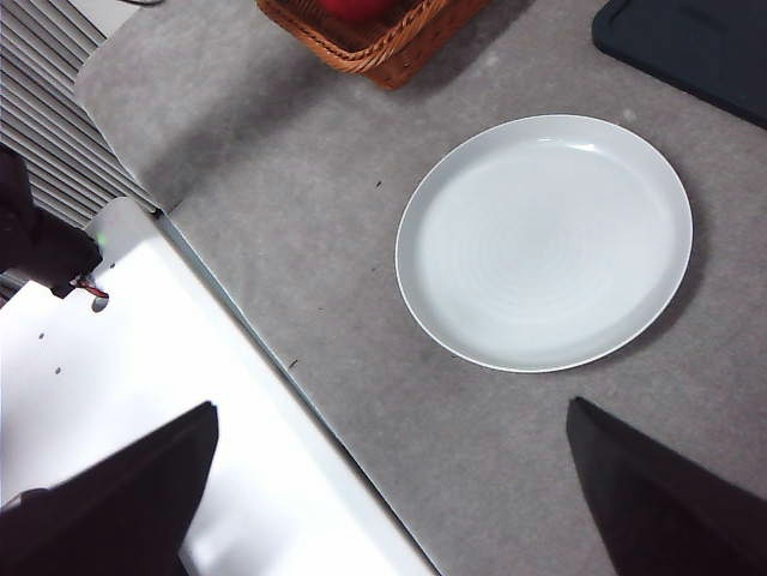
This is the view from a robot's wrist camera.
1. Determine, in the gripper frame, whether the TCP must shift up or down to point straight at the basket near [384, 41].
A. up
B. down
A
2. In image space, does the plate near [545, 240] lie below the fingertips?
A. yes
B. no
B
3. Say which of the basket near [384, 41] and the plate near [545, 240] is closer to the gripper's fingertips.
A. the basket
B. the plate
B
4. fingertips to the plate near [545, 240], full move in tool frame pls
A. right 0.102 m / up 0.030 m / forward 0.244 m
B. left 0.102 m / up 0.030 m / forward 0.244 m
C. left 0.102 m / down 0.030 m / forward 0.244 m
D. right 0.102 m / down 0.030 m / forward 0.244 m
D
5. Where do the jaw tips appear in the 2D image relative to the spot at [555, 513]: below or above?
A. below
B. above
B
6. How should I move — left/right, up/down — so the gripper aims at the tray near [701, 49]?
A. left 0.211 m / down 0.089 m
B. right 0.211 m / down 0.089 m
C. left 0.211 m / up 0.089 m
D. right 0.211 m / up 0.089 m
D
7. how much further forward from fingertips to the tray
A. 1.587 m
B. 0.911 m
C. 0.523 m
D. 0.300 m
D
